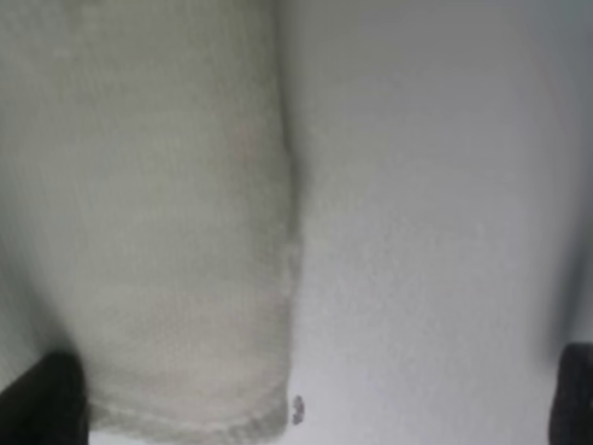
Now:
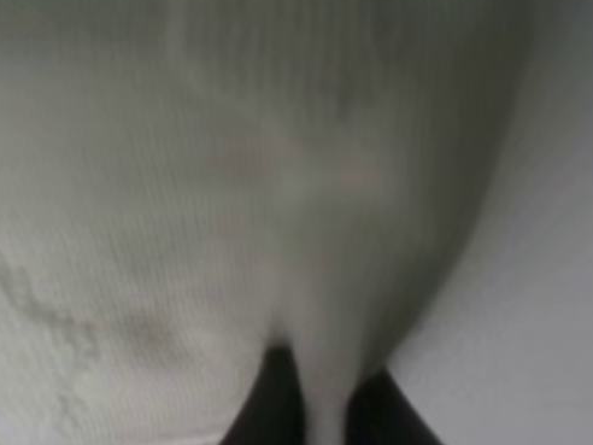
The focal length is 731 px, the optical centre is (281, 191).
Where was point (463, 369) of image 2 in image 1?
[371, 256]
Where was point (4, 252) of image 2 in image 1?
out of view
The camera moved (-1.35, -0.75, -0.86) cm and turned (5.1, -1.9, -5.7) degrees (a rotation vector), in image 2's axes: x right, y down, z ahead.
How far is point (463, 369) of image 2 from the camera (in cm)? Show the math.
In image 1: (371, 256)
Lens distortion: small
With the camera's turn undone = (371, 256) rotated by (-5.1, 1.9, 5.7) degrees = (387, 333)
Parallax in x = 387 − 463 = -76 px
Pixels from centre = 387 − 281 = 106 px
Depth = (focal length × move right − pixels from centre × move ahead) / parallax = (731 × (-1.35) − 106 × (-0.86)) / (-76) = (-986.85 − (-91.16)) / (-76) = -895.69 / (-76) = 11.8 cm
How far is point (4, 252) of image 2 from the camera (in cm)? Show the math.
In image 1: out of view, so can't triangulate
Depth by eye ≈ 11.5 cm
